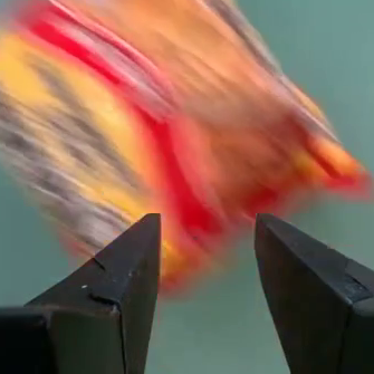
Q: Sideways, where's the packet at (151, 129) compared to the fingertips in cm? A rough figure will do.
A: 2 centimetres to the left
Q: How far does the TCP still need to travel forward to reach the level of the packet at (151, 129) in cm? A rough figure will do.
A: About 5 centimetres
